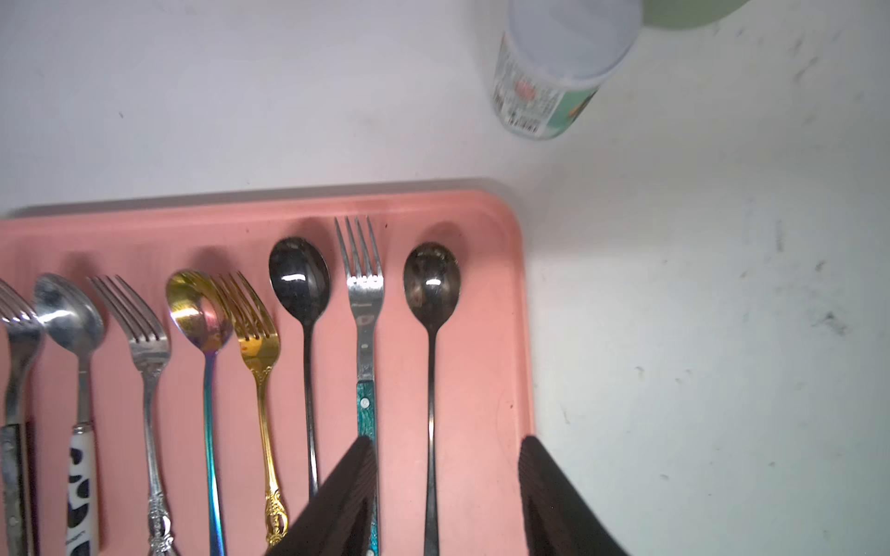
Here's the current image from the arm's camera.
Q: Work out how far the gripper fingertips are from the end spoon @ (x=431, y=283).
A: The end spoon @ (x=431, y=283) sits 0.110m from the gripper's fingertips.
